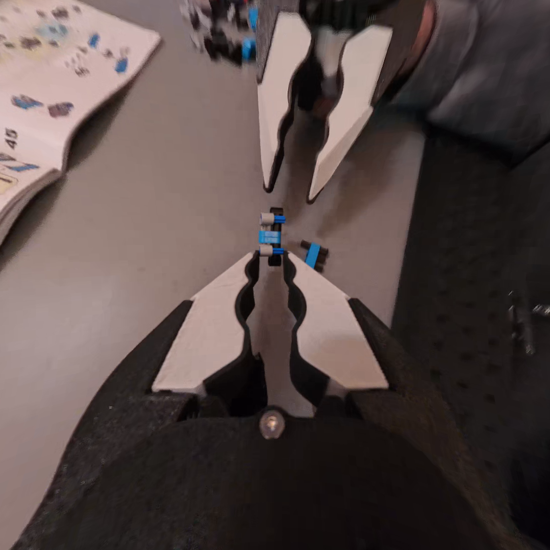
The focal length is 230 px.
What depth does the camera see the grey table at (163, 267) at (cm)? 16.9 centimeters
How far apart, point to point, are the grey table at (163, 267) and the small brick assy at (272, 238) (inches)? 3.3 inches
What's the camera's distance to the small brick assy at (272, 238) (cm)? 14.8 centimeters
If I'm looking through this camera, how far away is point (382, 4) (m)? 0.131 meters
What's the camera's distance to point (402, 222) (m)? 0.230 meters
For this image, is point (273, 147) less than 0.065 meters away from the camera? no
